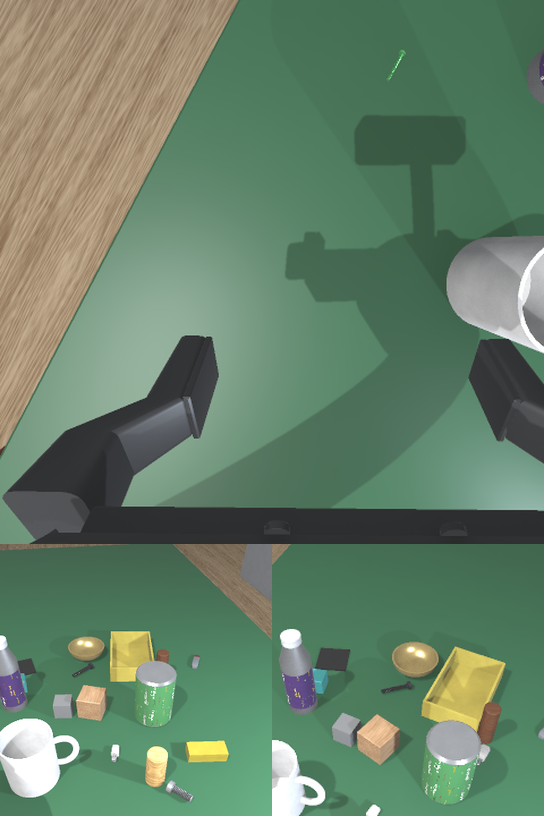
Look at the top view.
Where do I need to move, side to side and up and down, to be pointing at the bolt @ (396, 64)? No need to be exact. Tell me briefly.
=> 54 mm right and 77 mm up, roughly.
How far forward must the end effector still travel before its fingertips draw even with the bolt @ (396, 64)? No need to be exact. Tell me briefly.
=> 252 mm or so.
